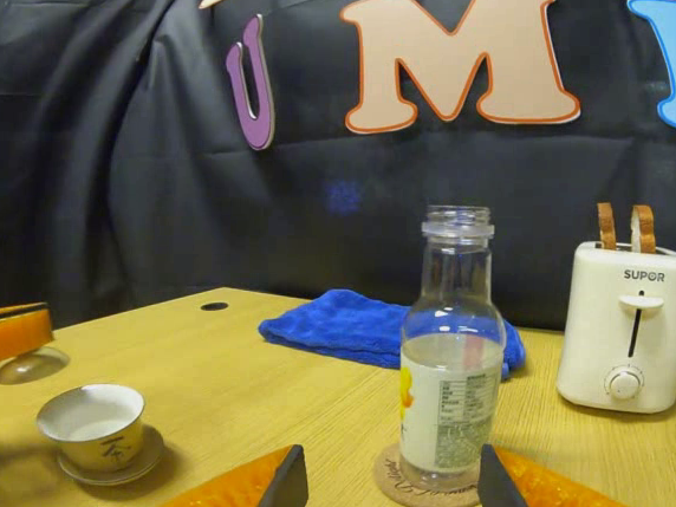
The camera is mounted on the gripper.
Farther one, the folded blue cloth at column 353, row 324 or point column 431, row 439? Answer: the folded blue cloth at column 353, row 324
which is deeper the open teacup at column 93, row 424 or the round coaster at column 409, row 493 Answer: the open teacup
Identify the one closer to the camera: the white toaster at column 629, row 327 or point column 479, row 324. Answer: point column 479, row 324
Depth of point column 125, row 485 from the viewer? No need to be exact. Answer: 20 centimetres
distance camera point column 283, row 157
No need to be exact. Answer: 75 centimetres
